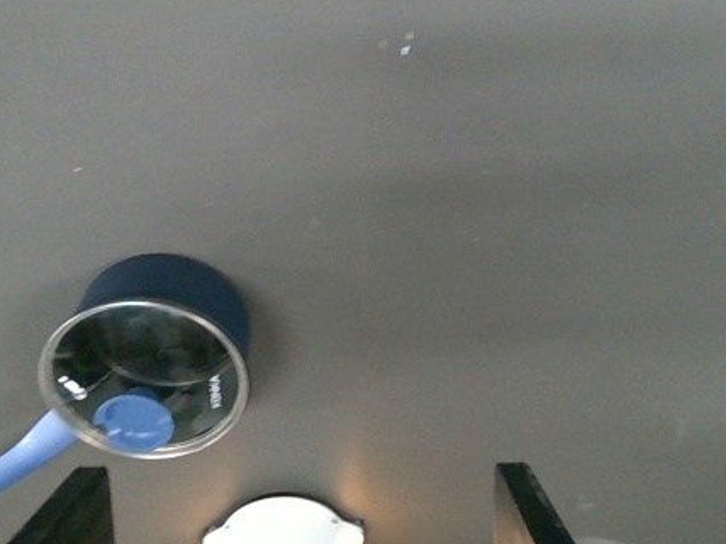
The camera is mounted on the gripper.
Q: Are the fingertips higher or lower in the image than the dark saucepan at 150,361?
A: lower
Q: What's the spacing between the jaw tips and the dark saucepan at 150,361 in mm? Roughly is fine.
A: 424 millimeters
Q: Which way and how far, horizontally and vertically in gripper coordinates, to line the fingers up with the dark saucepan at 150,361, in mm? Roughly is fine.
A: left: 157 millimeters; down: 60 millimeters
